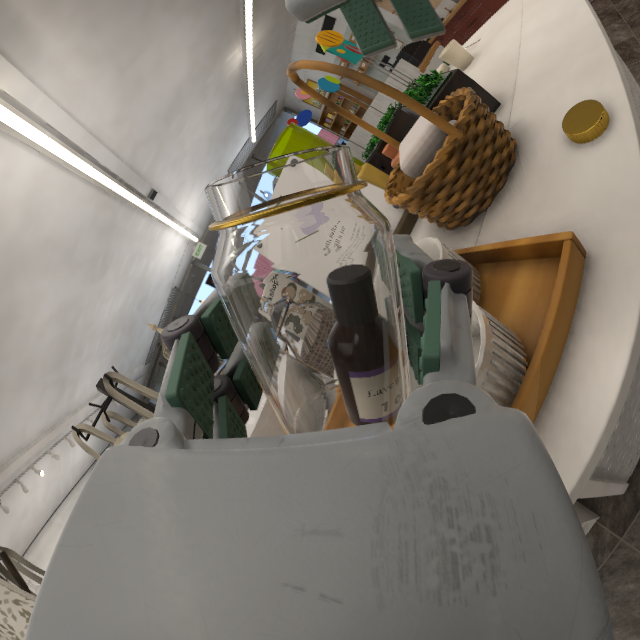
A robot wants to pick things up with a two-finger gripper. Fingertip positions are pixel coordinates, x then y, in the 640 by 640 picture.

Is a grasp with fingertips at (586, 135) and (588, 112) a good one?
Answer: No

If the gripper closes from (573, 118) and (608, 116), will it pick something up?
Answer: No

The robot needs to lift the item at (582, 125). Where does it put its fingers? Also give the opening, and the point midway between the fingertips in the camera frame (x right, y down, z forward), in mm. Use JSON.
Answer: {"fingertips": [[561, 141], [613, 105]], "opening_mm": 80, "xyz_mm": [269, -197, 141]}

